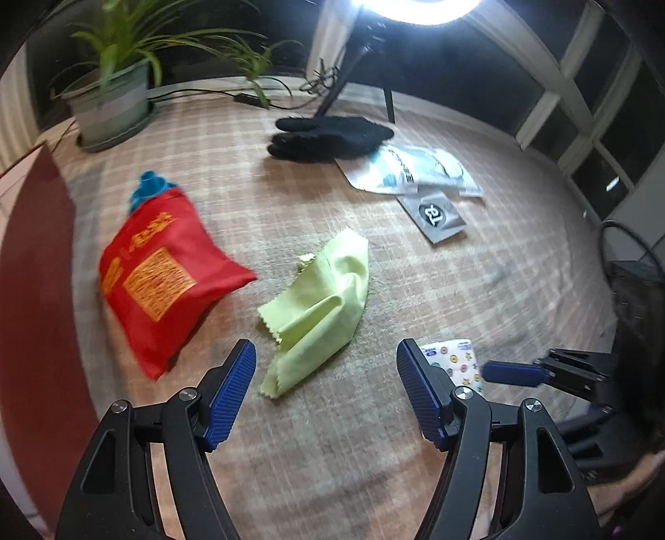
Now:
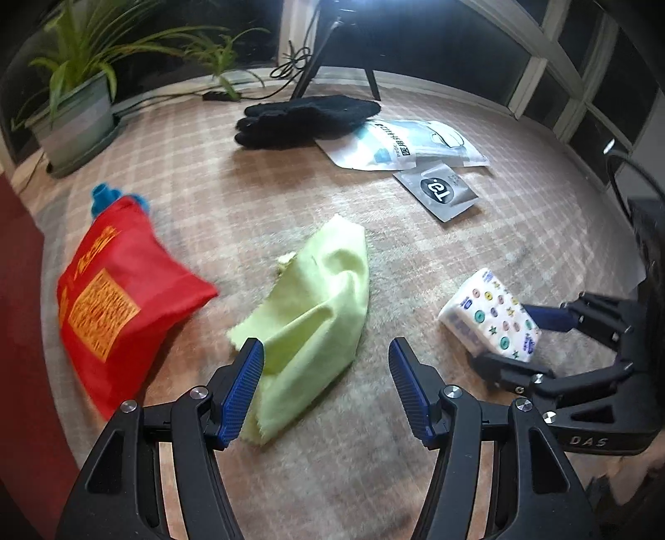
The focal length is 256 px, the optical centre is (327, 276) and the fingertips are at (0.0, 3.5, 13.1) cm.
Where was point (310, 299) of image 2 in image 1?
[323, 290]
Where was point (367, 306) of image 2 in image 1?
[364, 301]
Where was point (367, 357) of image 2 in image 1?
[361, 340]
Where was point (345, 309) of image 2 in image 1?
[349, 301]
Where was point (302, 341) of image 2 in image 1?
[317, 320]
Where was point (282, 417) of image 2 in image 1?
[295, 376]
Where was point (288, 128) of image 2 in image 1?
[314, 147]
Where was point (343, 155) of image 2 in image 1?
[356, 176]
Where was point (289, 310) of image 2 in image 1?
[306, 296]
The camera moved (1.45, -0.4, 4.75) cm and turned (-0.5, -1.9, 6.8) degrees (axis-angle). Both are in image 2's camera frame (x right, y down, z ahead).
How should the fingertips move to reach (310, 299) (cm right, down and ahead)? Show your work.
In image 1: (323, 290)
Lens distortion: small
With the camera's turn undone = (323, 290) rotated by (0.5, 1.9, -6.8) degrees = (333, 288)
Shift in x = 333 - 310 = 23 px
Pixels from centre = 333 - 327 = 6 px
Depth = (focal length × move right - pixels from centre × move ahead) / shift = (256 × 1.45 - 6 × 4.75) / 23 = (371.2 - 28.5) / 23 = 342.7 / 23 = 14.9 cm
Right of the camera = (x - centre x) × depth / focal length = (310 - 327) × 14.9 / 256 = -1.0 cm
Down from the camera = (y - centre y) × depth / focal length = (299 - 276) × 14.9 / 256 = 1.3 cm
Offset = (right, down, depth) - fingertips = (-1.0, 1.3, 14.9) - (0.0, 3.5, 13.1) = (-1.0, -2.2, 1.8) cm
Would closing now pinch that exact spot? no
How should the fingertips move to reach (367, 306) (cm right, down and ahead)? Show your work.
In image 1: (364, 301)
Lens distortion: small
With the camera's turn undone = (364, 301) rotated by (0.5, 1.9, -6.8) degrees = (375, 294)
Shift in y = 294 - 306 = -12 px
Pixels from centre = 294 - 276 = 18 px
Depth = (focal length × move down - pixels from centre × move ahead) / shift = (256 × (-0.4) - 18 × 4.75) / (-12) = (-102.4 - 85.5) / (-12) = -187.9 / (-12) = 15.7 cm
Right of the camera = (x - centre x) × depth / focal length = (367 - 327) × 15.7 / 256 = 2.5 cm
Down from the camera = (y - centre y) × depth / focal length = (306 - 276) × 15.7 / 256 = 1.8 cm
Offset = (right, down, depth) - fingertips = (2.5, 1.8, 15.7) - (0.0, 3.5, 13.1) = (2.5, -1.7, 2.6) cm
Would closing now pinch that exact spot? no
